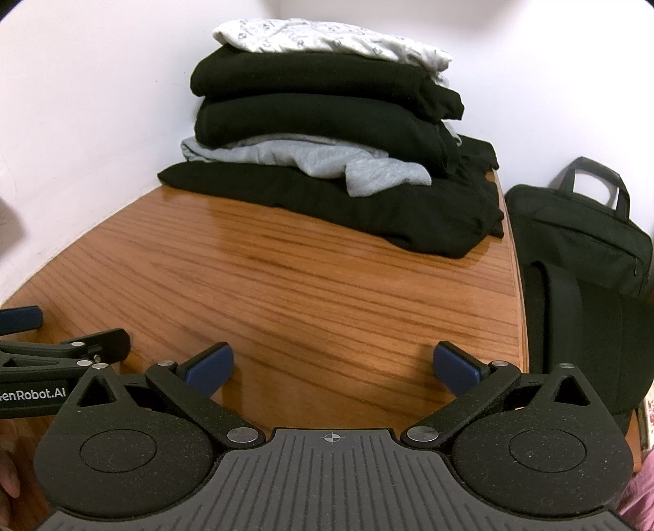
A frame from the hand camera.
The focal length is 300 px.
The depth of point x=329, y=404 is 130 millimeters.
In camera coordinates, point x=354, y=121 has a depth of 279 millimeters.
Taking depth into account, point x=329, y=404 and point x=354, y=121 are 254 millimeters apart.
